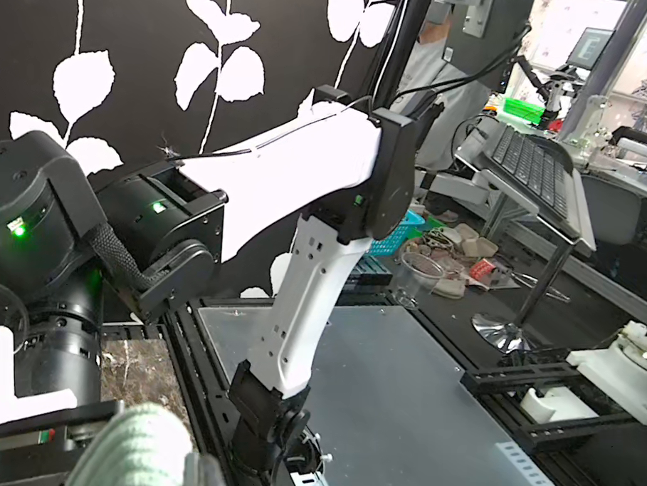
<question>What depth does the camera see the spot at x=220, y=2 at?</question>
<answer>The spot at x=220, y=2 sits about 63.6 cm away.</answer>
<question>I'd like the distance from the camera to the spot at x=599, y=361.</question>
<answer>Around 110.2 cm.</answer>
<question>Report the depth value at the spot at x=496, y=484.</question>
<answer>I'd say 80.2 cm.</answer>
<question>Estimate the depth separation of the spot at x=359, y=310 relative to the spot at x=500, y=480.</question>
<answer>Estimated 24.5 cm.</answer>
<question>Would you say the spot at x=95, y=345 or the spot at x=136, y=418 is farther from the camera?</question>
<answer>It's the spot at x=95, y=345.</answer>
